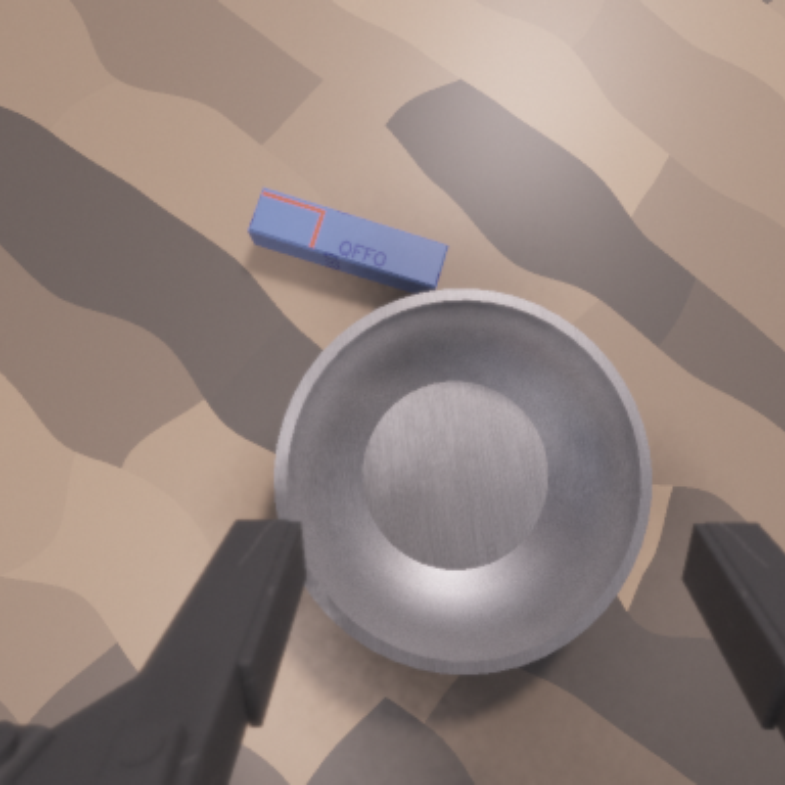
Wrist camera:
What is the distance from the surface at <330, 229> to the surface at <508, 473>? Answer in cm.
9.9 centimeters.
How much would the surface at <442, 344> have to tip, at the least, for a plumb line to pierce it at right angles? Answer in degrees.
42 deg.
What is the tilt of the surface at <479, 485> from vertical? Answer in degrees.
90 deg.
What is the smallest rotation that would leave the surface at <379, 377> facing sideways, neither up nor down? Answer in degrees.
51 deg.
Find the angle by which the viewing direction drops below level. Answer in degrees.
82 deg.
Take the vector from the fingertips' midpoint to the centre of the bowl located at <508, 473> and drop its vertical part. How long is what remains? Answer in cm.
1.5 centimeters.
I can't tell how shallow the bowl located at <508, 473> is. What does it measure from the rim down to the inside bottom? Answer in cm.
2.7 centimeters.
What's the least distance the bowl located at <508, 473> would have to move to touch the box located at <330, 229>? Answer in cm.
1.1 centimeters.
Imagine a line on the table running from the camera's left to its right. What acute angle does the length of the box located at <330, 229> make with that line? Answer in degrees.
16 deg.
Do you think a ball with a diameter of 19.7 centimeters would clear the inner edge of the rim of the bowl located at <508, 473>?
No.
